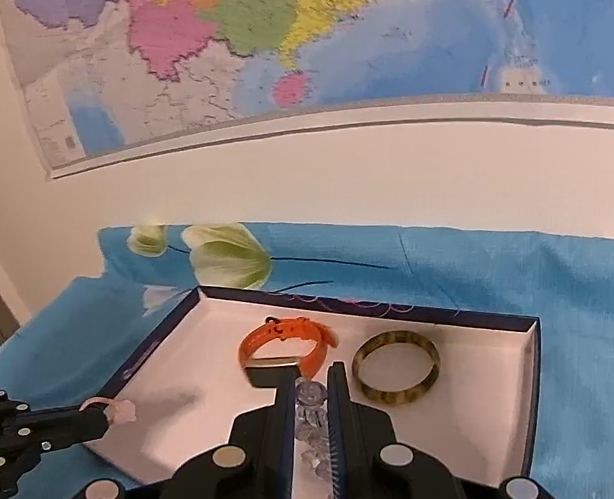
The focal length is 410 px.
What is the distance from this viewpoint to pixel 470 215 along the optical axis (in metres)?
0.32

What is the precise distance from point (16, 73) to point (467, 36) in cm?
66.3

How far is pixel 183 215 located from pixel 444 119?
330 millimetres

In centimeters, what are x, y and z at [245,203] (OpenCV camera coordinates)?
(-6.5, -4.9, 43.1)

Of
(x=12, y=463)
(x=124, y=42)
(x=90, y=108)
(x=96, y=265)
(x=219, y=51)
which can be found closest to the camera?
(x=12, y=463)

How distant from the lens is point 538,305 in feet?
0.96

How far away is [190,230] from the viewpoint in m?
0.47

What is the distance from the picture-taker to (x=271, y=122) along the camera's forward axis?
362 millimetres

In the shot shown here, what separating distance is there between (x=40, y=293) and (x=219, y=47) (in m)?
0.99

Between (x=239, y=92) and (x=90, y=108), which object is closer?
(x=239, y=92)

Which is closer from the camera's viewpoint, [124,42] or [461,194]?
[461,194]

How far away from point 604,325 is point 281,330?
261mm

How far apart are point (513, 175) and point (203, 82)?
0.957 ft

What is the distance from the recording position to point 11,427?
0.500ft

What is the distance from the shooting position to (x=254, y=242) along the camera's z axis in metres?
0.42

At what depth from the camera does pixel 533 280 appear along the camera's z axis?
290 millimetres

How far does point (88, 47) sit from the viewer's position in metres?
0.41

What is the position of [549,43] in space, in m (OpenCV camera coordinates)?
(0.165, -0.144, 0.218)

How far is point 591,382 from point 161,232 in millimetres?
485

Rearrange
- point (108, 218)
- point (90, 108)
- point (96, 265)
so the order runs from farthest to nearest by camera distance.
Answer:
1. point (96, 265)
2. point (108, 218)
3. point (90, 108)

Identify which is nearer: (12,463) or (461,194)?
(12,463)

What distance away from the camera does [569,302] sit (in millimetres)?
276

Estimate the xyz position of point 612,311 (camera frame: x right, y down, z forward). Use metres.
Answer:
(0.243, 0.044, 0.256)
